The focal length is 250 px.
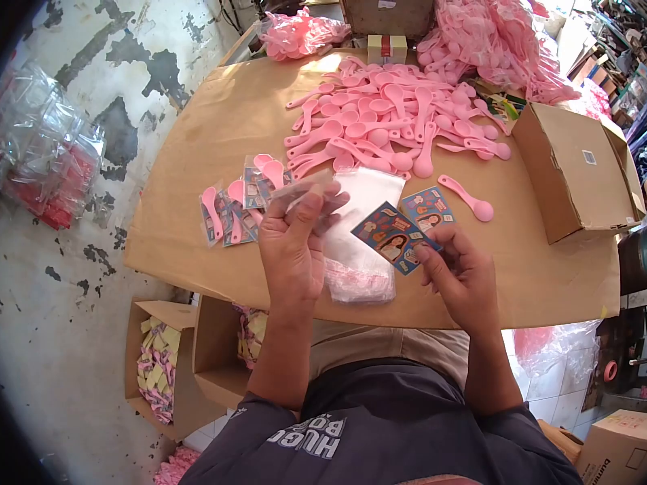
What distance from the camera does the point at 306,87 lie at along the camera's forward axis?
1.676 ft

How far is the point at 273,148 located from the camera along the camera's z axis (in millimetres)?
451

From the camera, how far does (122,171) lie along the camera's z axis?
808 millimetres

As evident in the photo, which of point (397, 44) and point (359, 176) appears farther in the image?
point (397, 44)

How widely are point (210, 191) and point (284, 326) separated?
12.26 inches

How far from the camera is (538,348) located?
405 mm

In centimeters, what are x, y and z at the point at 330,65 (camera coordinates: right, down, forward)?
(0.6, -45.4, 52.0)

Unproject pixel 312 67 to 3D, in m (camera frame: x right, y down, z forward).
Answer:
(-0.039, -0.451, 0.526)

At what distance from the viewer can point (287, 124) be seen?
1.546ft

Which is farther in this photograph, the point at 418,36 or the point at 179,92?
the point at 179,92

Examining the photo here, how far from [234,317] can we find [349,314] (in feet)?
1.99

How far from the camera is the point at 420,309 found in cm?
33.8

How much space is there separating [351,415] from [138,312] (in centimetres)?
123.3

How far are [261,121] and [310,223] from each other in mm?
365

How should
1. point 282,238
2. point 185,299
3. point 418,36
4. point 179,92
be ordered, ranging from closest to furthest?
point 282,238 → point 418,36 → point 179,92 → point 185,299

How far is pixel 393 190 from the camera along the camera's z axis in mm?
353

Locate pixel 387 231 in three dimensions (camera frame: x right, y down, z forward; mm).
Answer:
(70, -12, 265)

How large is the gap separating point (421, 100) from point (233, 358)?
958mm

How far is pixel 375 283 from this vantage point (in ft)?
1.04

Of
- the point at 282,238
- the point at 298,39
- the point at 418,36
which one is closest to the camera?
the point at 282,238

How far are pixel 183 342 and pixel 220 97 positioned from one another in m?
0.87

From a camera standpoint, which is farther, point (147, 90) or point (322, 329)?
point (147, 90)

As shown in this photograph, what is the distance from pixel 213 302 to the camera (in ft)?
2.51
